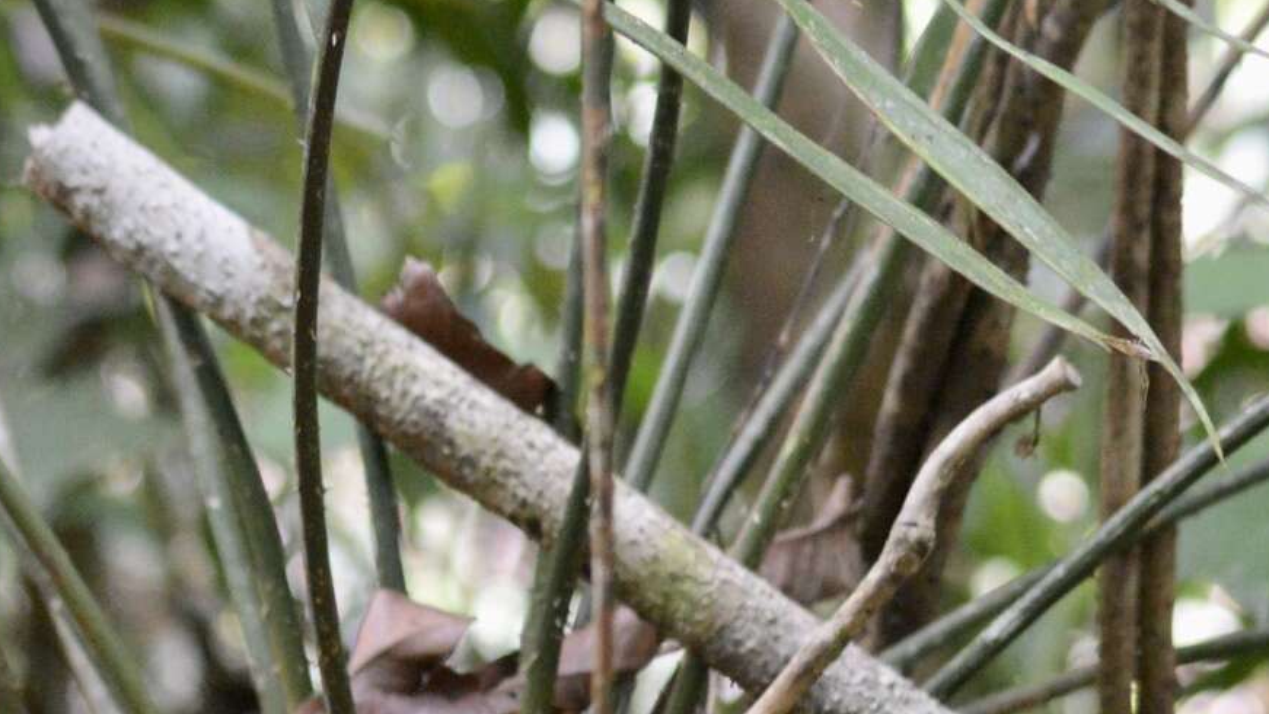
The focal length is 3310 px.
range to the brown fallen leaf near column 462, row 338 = 1.13 m
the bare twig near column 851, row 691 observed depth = 1.02 m
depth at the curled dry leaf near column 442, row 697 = 1.13 m
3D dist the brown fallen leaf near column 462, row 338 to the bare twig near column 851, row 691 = 0.21 m
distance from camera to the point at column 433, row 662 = 1.14 m
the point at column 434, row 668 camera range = 1.14 m
